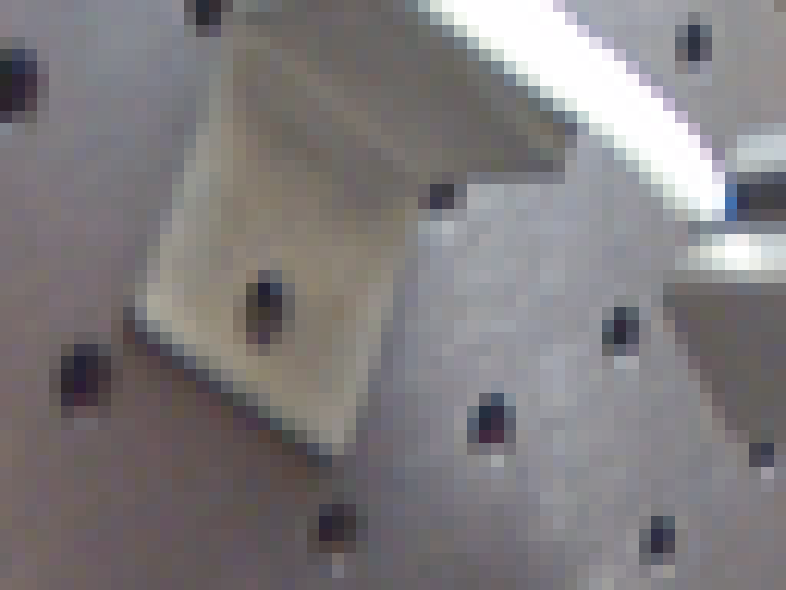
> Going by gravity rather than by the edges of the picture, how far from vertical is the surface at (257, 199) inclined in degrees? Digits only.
88
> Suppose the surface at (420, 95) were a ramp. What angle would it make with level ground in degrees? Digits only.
89
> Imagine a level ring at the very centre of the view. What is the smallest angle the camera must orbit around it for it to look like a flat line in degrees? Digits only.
56
